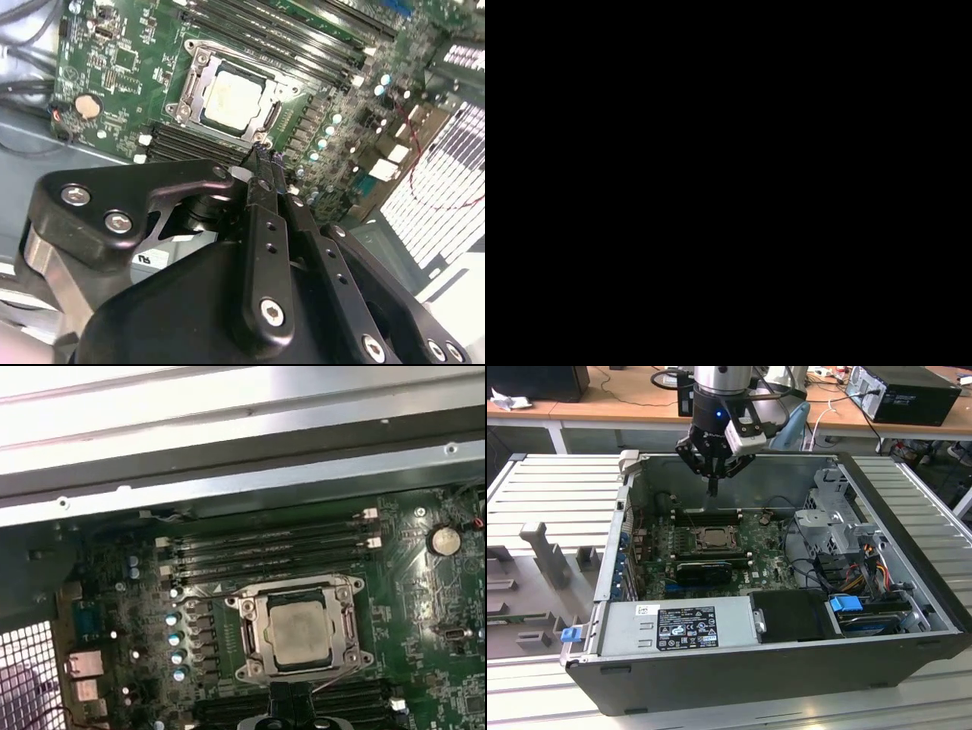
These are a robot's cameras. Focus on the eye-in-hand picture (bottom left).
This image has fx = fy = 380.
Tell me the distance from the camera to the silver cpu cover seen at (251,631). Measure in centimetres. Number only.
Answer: 28
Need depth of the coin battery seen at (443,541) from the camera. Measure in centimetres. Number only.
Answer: 27
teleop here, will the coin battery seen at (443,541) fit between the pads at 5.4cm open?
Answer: Yes.
